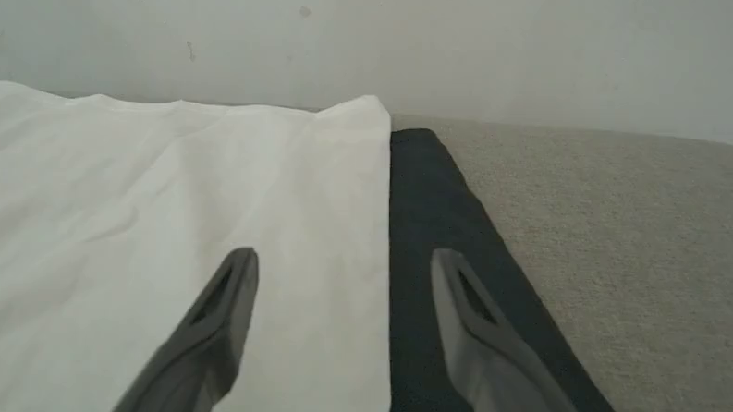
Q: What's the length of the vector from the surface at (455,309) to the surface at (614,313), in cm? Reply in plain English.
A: Going straight from the surface at (455,309) to the surface at (614,313) covers 14.0 cm.
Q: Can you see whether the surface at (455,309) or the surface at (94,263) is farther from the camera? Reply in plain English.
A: Depth comparison of the surface at (455,309) and the surface at (94,263): the farther is the surface at (94,263).
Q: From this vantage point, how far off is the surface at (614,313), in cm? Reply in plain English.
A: The surface at (614,313) has a depth from the camera of 19.7 cm.
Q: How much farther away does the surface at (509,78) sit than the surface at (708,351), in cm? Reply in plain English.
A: Along the depth axis, the surface at (509,78) lies beyond the surface at (708,351) by 29.0 cm.
